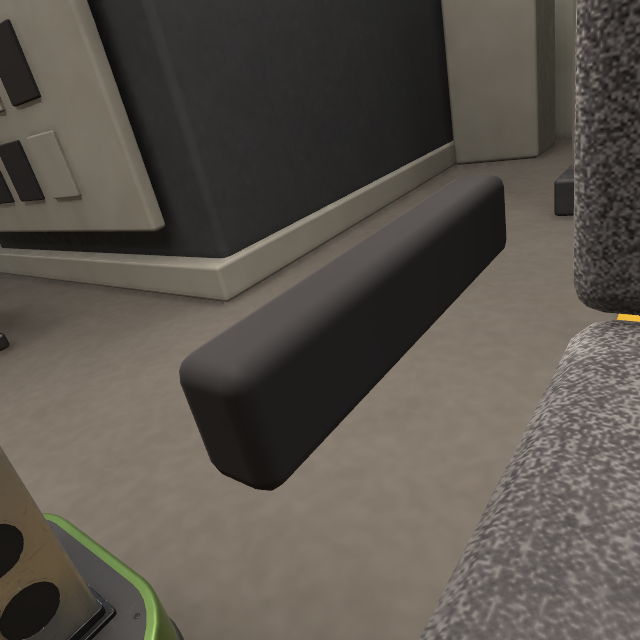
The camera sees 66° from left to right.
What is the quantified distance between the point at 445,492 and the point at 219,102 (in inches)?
74.34

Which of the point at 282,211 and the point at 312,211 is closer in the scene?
the point at 282,211

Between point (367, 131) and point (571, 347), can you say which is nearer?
point (571, 347)

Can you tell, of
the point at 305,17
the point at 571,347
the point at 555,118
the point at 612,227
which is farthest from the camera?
the point at 555,118

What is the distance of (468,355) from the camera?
1.469 metres

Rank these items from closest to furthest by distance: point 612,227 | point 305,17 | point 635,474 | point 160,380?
point 635,474
point 612,227
point 160,380
point 305,17

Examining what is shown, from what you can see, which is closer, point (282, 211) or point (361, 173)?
point (282, 211)

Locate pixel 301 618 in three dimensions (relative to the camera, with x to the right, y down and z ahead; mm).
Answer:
(-32, 512, 845)

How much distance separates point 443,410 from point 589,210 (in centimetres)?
91.9

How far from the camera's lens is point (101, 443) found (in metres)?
1.455

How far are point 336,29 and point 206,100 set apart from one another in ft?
3.573

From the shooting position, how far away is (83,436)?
151.0 cm

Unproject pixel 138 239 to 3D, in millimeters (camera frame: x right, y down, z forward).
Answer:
(-983, -436, 2669)

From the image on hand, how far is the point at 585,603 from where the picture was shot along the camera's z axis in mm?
232

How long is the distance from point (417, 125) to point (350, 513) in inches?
125.76

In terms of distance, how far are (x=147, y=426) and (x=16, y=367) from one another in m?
1.012

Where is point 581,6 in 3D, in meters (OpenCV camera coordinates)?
(0.190, -0.228, 0.358)

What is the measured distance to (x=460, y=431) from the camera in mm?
1181

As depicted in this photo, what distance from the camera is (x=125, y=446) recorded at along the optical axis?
4.645 feet

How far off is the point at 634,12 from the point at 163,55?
2008 mm

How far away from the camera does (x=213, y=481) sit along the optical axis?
3.950 feet

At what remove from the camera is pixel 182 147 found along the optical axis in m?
2.120

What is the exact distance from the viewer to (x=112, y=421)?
5.098ft
